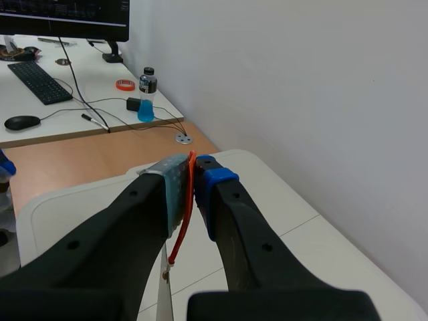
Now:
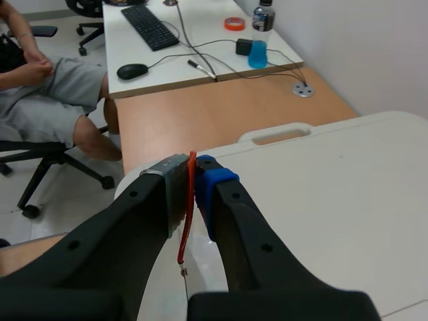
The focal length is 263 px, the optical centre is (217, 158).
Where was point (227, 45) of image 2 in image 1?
[118, 102]
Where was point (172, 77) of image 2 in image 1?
[66, 129]
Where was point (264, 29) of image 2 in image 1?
[149, 91]
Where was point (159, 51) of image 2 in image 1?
[52, 105]
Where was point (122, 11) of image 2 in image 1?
[9, 65]
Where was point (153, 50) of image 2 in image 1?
[45, 104]
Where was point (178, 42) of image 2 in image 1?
[71, 98]
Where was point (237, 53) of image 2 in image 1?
[127, 109]
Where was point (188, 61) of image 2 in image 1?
[82, 115]
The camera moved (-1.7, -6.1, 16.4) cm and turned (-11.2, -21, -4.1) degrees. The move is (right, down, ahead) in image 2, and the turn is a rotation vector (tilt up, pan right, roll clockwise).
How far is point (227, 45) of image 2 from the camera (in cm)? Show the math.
Same point in image 1: (118, 102)
Lens distortion: small
Corrected for the turn = (118, 102) rotated by (11.2, 21, 4.1) degrees = (222, 47)
Disparity in x = 222 - 227 = -5 px, too small to triangulate
Depth by eye ≈ 100.7 cm
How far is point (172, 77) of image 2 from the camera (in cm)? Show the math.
Same point in image 1: (66, 129)
Lens distortion: small
Corrected for the turn = (66, 129) rotated by (11.2, 21, 4.1) degrees = (177, 75)
Disparity in x = 177 - 172 = 5 px, too small to triangulate
Depth by eye ≈ 87.1 cm
